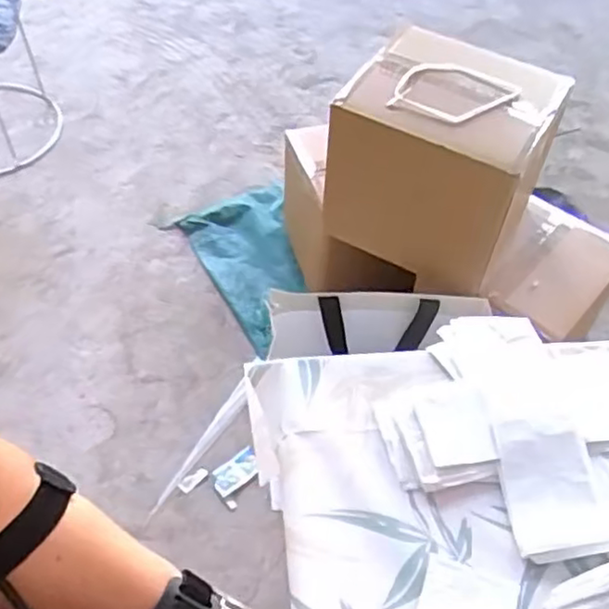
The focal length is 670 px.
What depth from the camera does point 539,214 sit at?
3.989ft

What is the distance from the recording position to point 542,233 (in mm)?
1198

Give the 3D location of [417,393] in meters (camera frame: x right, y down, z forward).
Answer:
(0.109, 0.086, 0.636)

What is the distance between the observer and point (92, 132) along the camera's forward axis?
1756 millimetres

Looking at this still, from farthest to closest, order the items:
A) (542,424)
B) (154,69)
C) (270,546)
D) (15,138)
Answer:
1. (154,69)
2. (15,138)
3. (270,546)
4. (542,424)

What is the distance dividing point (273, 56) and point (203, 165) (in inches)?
17.73

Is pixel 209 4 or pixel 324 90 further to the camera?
pixel 209 4

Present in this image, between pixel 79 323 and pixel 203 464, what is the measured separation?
1.351 feet

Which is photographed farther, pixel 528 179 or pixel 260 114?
pixel 260 114

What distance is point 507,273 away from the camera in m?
1.16

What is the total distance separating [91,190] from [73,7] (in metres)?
0.85

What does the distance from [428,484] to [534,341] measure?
20.2 cm

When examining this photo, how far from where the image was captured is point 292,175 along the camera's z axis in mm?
1315

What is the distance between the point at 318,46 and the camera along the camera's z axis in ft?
6.37

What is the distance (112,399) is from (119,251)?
1.202 ft

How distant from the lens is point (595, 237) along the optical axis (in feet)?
3.79

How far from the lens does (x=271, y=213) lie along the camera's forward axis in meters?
1.52

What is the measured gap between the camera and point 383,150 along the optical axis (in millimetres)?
980

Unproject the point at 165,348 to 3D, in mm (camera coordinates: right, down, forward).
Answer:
(-271, 88, 1321)

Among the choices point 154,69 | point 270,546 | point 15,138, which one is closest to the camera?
point 270,546

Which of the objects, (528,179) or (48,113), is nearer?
(528,179)

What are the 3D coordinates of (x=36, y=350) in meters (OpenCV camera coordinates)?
(-0.525, 0.092, 1.340)

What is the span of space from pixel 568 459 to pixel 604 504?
0.05m
